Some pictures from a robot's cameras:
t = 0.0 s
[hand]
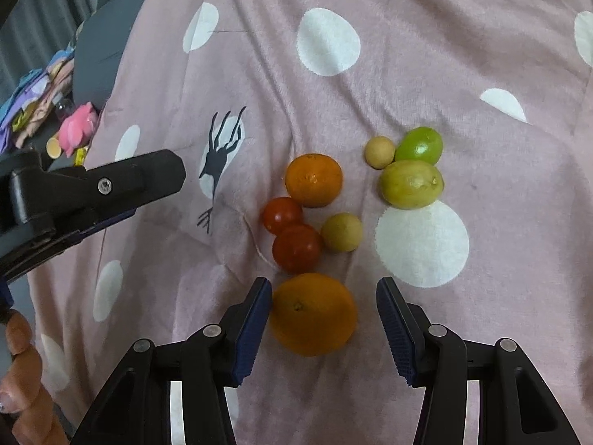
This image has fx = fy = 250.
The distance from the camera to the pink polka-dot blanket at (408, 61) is 19 cm.
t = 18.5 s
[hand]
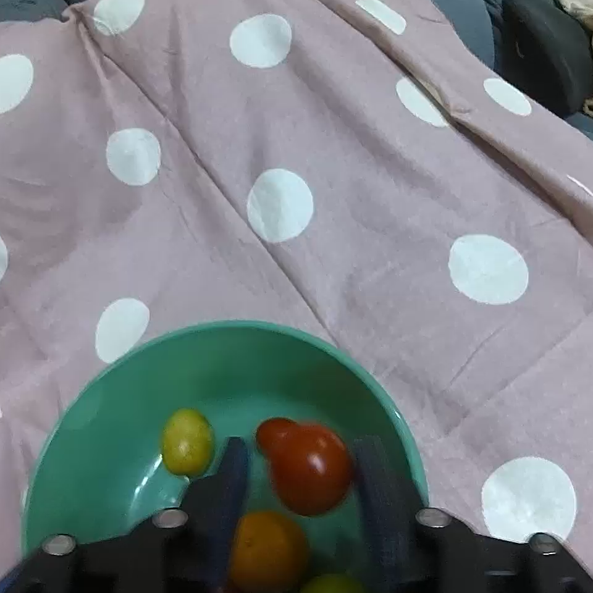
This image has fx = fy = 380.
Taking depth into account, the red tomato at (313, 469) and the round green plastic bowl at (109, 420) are 15 cm apart.
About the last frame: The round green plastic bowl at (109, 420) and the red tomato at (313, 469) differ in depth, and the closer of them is the red tomato.
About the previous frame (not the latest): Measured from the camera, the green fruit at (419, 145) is 17 cm away.
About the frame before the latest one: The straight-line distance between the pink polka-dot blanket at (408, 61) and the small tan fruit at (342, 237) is 18 cm.
